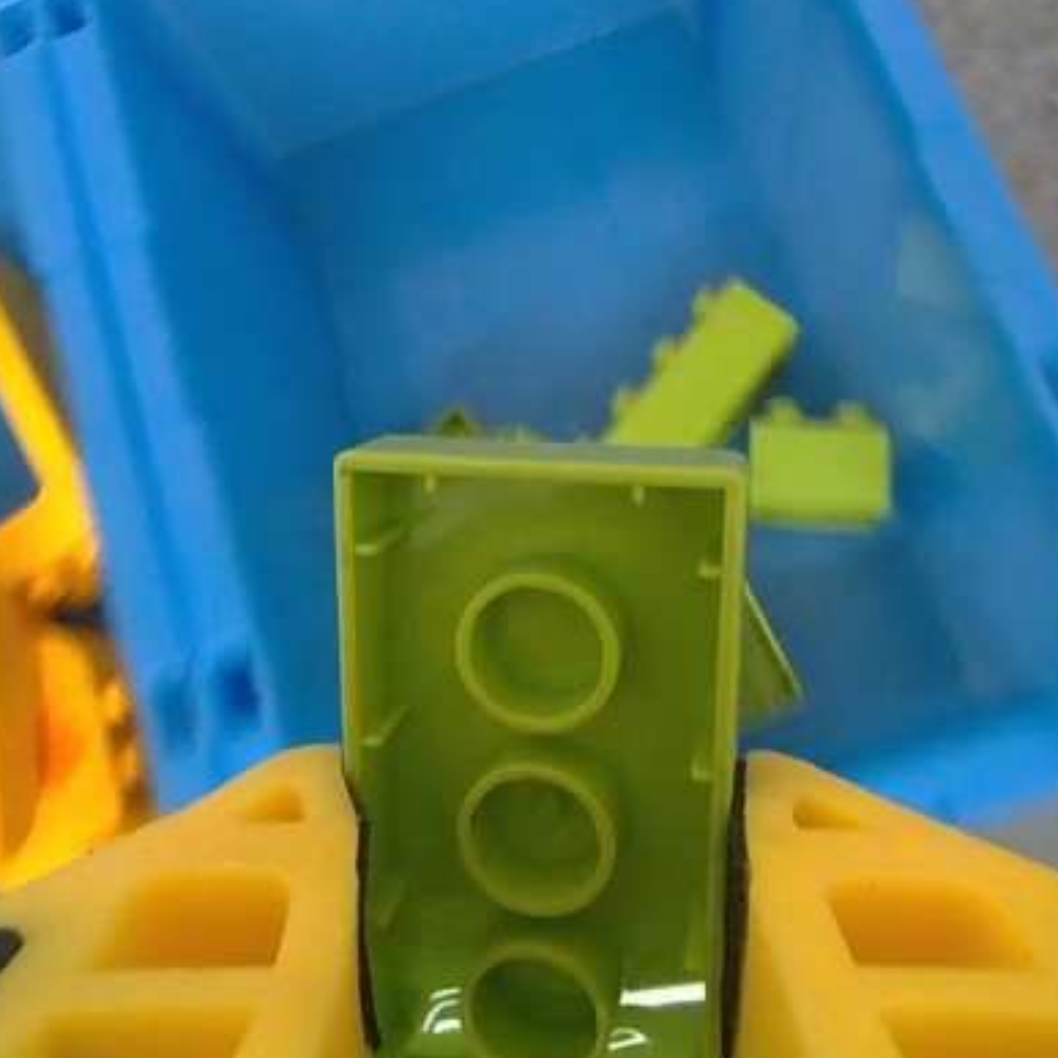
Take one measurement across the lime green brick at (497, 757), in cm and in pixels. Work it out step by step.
Physical size ~ 3.0 cm
Edge pixels: (345, 757), (734, 757)
Apparent size = 734 - 345 = 389 px
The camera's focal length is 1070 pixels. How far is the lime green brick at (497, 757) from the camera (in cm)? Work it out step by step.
Depth = focal length * physical size / apparent size = 1070 * 3.0 / 389 = 8.3 cm
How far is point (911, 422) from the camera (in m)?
0.232
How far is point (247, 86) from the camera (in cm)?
28.0
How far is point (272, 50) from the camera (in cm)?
27.1
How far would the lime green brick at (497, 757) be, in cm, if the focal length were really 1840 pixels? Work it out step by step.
Depth = focal length * physical size / apparent size = 1840 * 3.0 / 389 = 14.2 cm
